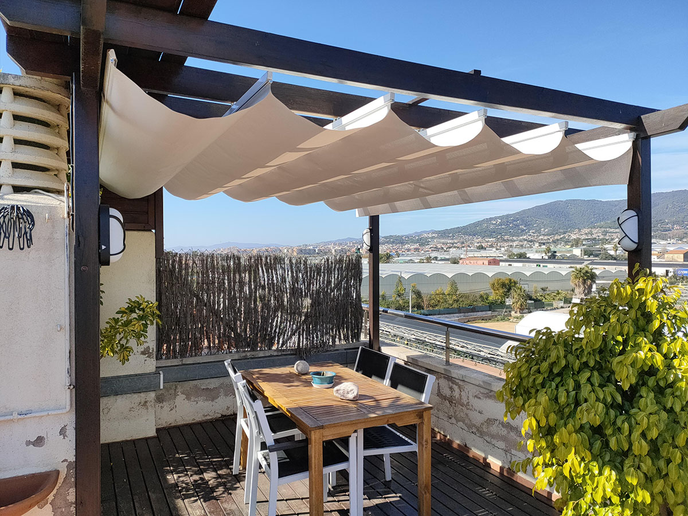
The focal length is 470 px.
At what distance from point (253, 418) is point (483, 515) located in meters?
1.79

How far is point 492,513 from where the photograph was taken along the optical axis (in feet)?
11.2

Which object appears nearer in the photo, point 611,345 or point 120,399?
point 611,345

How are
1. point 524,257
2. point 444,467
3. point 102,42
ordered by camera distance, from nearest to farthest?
1. point 102,42
2. point 444,467
3. point 524,257

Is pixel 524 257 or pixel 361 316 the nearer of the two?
pixel 361 316

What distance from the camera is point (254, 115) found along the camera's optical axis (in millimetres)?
2252

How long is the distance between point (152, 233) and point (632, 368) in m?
4.49

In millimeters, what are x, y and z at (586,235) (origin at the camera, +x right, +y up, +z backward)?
(17602, 1604, -34406)

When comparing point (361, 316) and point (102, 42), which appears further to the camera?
point (361, 316)

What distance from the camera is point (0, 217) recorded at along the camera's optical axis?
99.3 inches

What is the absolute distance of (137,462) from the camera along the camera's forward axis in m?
4.31

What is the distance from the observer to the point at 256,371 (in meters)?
4.43

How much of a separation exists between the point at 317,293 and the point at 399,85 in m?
4.02

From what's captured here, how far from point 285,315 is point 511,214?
39223 mm

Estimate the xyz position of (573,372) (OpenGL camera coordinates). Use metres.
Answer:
(1.20, -0.60, -2.49)

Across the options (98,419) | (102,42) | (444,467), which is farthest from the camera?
(444,467)

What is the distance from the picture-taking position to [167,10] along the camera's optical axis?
2.08 metres

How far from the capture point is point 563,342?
8.38ft

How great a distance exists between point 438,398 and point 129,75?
396 centimetres

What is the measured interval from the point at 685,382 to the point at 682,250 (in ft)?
58.6

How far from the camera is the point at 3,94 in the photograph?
10.2ft

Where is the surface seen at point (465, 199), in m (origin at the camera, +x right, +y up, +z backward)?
(1.31, 0.64, -5.12)

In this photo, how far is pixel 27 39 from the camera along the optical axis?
2.39m
